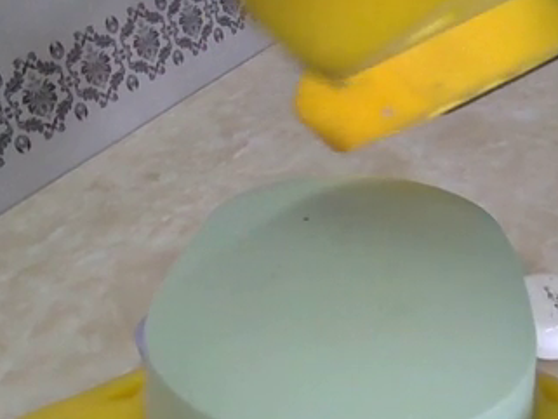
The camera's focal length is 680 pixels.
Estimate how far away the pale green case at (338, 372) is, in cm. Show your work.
Actual size ≈ 3.9 cm
Opposite edges: (145, 372), (536, 372)
Size in the image = 536 - 145 = 391 px
Depth = focal length * actual size / size in the image = 680 * 3.9 / 391 = 6.8 cm
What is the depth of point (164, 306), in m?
0.074
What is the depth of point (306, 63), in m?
0.066
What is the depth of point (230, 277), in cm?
7.9
